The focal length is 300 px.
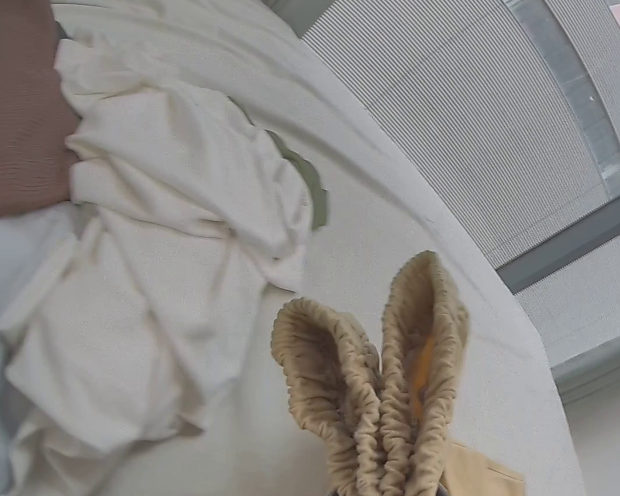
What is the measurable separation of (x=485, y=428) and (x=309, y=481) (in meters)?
0.302

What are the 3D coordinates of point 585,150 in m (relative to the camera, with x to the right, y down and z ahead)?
(1.077, -0.480, 0.925)

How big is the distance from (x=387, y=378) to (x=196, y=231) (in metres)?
0.124

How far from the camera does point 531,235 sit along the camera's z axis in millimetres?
1158

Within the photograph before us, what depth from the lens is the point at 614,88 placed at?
30.37 inches

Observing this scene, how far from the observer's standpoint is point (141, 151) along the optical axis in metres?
0.158

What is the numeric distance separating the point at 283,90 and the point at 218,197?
39.8cm

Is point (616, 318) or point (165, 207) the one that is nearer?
point (165, 207)

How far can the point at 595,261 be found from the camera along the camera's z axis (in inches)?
39.92

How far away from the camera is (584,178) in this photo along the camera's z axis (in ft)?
3.190

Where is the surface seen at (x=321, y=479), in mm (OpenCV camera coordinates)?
(0, 142, 154)

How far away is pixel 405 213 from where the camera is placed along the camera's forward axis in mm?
557

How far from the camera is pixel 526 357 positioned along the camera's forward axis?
2.287 ft

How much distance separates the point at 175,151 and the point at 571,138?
1389mm

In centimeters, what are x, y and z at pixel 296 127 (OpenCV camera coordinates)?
(-2.3, -17.0, 43.4)

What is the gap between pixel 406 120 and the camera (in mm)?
1091

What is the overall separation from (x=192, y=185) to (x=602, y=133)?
1477 millimetres

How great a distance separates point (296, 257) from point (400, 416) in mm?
198

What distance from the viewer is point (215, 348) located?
0.478 feet

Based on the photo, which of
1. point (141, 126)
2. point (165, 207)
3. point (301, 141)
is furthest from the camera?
point (301, 141)

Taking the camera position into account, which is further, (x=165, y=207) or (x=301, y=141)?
(x=301, y=141)

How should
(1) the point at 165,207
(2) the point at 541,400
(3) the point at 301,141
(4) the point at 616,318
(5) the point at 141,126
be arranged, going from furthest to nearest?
(4) the point at 616,318 → (2) the point at 541,400 → (3) the point at 301,141 → (5) the point at 141,126 → (1) the point at 165,207

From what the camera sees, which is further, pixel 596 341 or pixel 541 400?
pixel 596 341
